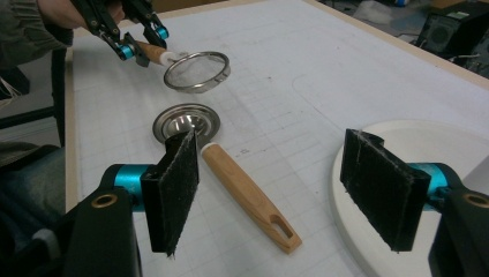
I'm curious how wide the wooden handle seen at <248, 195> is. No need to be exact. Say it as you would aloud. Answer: Twenty millimetres
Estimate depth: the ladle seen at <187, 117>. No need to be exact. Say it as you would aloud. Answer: Two hundred ninety-one millimetres
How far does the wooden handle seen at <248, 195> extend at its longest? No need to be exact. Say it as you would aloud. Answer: One hundred twenty millimetres
